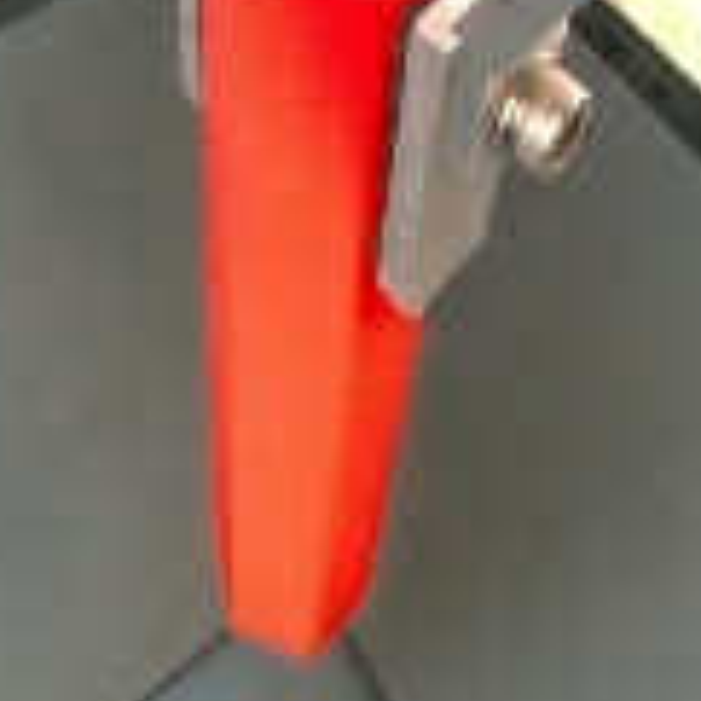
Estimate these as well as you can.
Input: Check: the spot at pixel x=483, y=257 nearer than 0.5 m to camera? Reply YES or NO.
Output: YES.
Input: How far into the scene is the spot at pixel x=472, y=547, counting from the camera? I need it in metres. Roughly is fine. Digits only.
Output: 0.36
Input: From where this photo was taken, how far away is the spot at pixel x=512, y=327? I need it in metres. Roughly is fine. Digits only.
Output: 0.36
